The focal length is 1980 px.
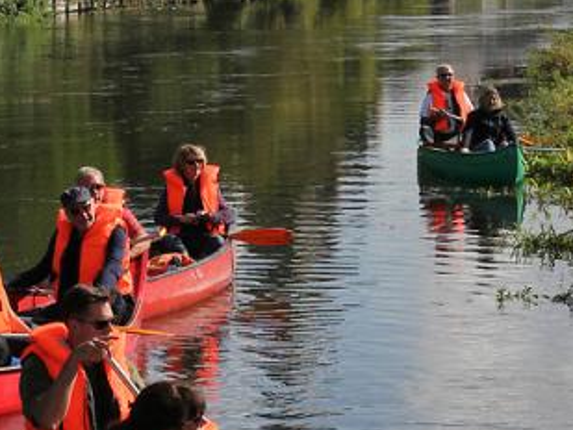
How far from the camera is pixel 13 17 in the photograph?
61.7 meters

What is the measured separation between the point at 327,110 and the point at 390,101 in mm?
1912

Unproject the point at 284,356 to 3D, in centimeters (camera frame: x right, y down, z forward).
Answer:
(-2, 120, 1686)

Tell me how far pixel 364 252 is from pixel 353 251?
15cm

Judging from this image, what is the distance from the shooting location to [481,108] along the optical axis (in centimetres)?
2675

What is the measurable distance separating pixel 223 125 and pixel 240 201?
839 cm

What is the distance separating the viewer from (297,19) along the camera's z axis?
214 ft

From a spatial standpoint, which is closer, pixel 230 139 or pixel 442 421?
pixel 442 421

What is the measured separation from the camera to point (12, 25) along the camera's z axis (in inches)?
2357

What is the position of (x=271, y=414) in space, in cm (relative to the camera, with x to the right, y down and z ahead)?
(-11, 150, 1498)

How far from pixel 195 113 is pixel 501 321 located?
17923 mm

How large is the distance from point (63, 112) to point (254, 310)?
56.6 feet

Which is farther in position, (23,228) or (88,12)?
(88,12)

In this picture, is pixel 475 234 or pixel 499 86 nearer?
pixel 475 234

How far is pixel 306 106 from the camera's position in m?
37.2

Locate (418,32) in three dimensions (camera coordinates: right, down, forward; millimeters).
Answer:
(3857, -5355, 58199)

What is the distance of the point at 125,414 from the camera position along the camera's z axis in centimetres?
1108

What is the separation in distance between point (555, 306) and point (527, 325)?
87 centimetres

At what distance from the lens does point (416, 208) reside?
25.0 meters

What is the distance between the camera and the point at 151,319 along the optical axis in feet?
59.6

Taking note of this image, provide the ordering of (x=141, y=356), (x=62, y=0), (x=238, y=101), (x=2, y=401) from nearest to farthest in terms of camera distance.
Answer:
(x=2, y=401) → (x=141, y=356) → (x=238, y=101) → (x=62, y=0)

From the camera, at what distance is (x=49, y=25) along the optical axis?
199 ft

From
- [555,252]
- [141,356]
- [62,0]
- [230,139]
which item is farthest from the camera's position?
[62,0]
